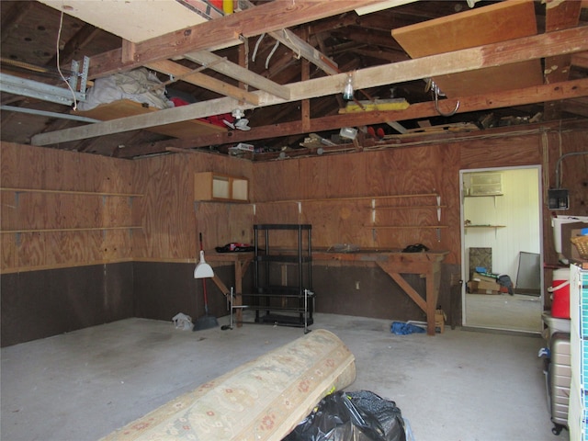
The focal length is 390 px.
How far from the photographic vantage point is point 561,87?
3324 mm

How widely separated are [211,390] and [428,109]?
330cm

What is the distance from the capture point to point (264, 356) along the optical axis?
2.67 metres

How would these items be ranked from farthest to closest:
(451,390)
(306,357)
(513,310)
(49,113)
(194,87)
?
(513,310) > (194,87) > (49,113) > (451,390) > (306,357)

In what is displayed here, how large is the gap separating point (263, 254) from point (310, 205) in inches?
44.8

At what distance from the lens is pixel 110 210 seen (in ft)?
19.9

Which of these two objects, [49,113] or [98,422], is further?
[49,113]

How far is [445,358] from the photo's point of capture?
4.12 meters

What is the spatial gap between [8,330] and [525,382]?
5712 millimetres

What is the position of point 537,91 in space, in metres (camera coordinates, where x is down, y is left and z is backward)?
(-1.14, -2.14, -3.44)

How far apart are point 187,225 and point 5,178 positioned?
90.7 inches

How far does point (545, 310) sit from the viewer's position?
4691 mm

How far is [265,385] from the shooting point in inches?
88.2

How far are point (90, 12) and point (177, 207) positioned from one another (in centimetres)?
404

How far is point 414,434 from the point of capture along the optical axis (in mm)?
2656

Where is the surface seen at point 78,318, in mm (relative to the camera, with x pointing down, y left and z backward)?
(1395, 3071, -5559)

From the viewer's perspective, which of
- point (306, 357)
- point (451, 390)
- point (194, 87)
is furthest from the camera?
point (194, 87)

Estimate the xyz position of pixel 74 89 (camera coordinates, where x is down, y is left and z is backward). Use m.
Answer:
(-1.03, 1.73, -3.07)

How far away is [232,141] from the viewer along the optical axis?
516 centimetres

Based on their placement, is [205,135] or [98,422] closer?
[98,422]

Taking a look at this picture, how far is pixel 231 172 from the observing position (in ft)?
21.8

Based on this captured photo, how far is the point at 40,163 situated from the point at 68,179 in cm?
41
